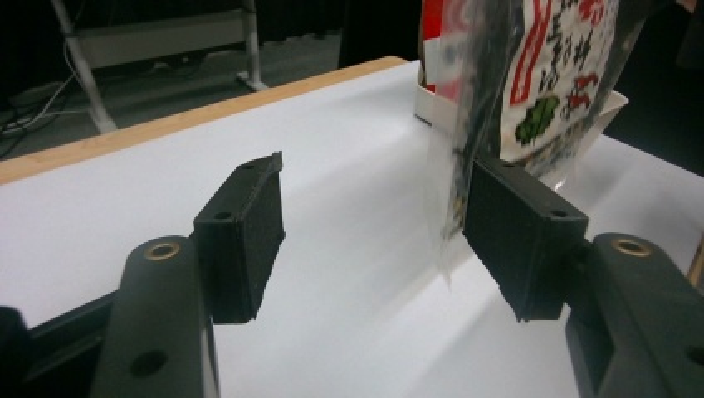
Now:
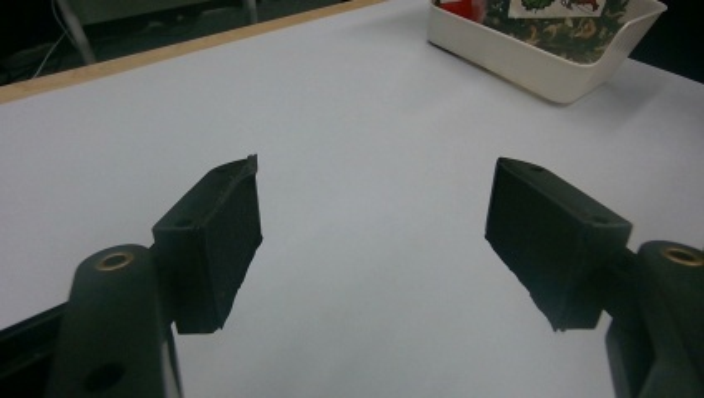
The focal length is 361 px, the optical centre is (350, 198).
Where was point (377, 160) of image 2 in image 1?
[364, 242]
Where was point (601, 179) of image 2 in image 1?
hidden
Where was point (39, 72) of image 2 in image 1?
[45, 110]
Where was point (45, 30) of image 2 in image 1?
[55, 70]
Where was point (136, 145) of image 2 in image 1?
[141, 224]
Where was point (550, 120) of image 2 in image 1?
hidden
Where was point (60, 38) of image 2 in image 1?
[69, 79]
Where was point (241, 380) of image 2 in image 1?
out of view
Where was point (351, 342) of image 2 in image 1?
out of view
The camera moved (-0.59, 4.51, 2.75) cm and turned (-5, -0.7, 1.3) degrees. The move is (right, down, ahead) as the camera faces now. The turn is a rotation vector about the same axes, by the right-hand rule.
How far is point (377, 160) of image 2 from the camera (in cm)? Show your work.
Same point in image 1: (364, 242)
Lens distortion: small
Corrected for the turn = (364, 242) rotated by (5, 0.7, -1.3) degrees = (369, 210)
Parallax in y = 210 − 160 = 50 px
Pixels from centre = 210 − 198 = 12 px
Depth = (focal length × move down − pixels from centre × move ahead) / parallax = (361 × 4.51 − 12 × 2.75) / 50 = (1628.11 − 33) / 50 = 1595.11 / 50 = 31.9 cm
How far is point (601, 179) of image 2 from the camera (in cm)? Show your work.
Same point in image 1: hidden, so can't triangulate
Depth ≈ 31.9 cm
